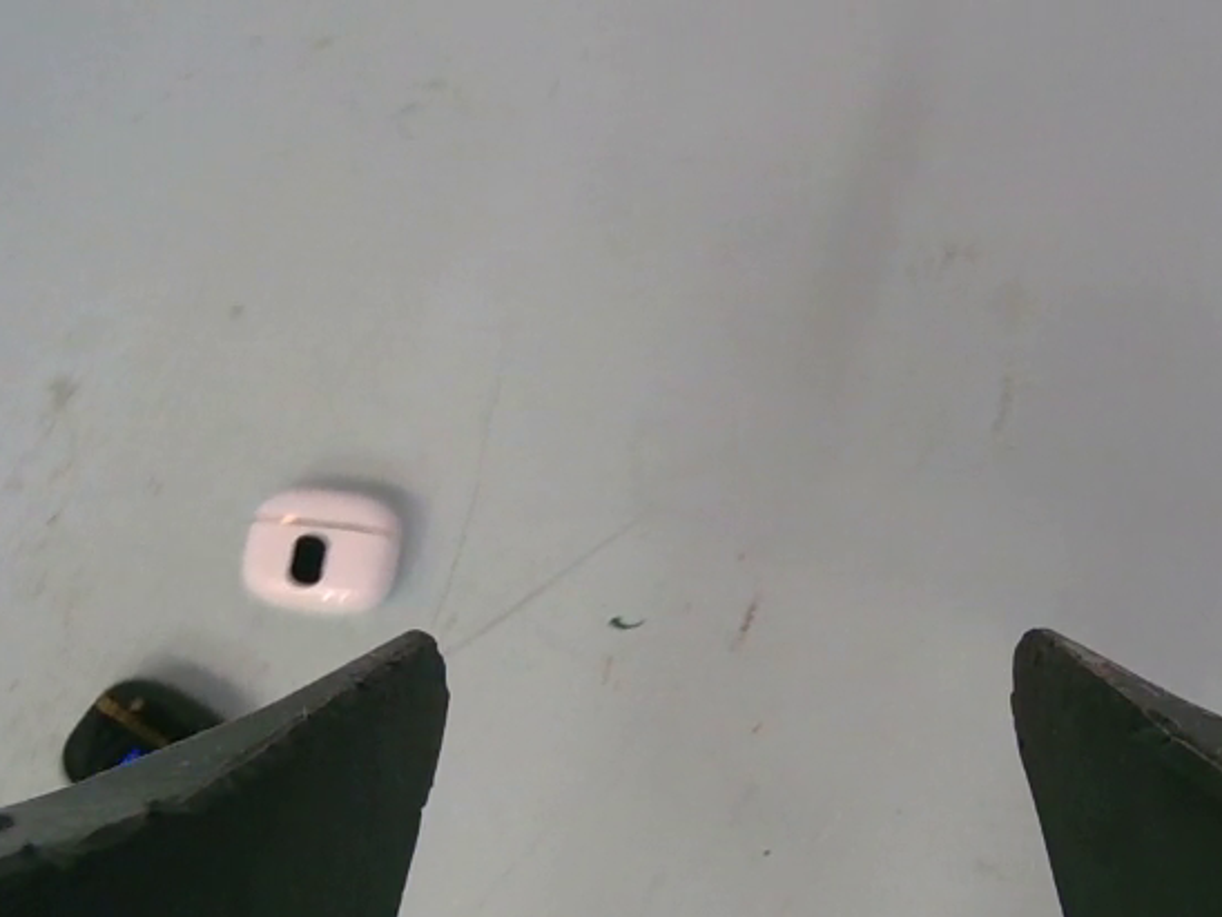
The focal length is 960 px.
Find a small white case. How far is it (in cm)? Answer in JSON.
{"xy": [322, 536], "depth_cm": 33.9}
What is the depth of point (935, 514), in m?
0.382
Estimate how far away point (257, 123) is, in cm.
41.1
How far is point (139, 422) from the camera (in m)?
0.371
